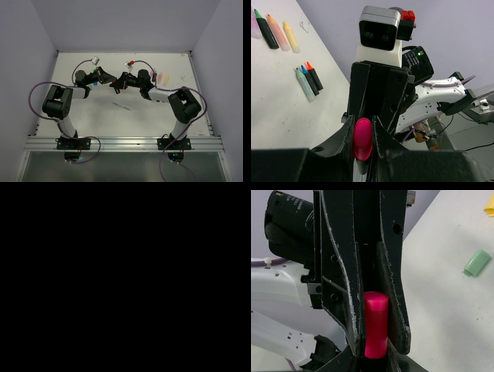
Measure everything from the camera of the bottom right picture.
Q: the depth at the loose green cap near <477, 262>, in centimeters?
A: 30.8 cm.
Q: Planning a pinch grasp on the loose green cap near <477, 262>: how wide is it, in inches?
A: 0.9 in.
